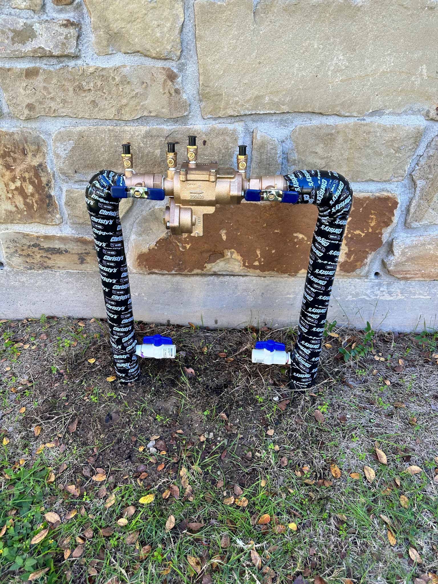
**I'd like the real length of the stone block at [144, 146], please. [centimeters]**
41.0

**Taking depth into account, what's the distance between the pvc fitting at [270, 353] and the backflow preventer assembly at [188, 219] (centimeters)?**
39.1

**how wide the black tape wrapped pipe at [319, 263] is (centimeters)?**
5.7

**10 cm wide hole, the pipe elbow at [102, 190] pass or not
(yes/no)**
Yes

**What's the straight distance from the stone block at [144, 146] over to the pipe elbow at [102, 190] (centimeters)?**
20.1

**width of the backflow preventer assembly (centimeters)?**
47.6

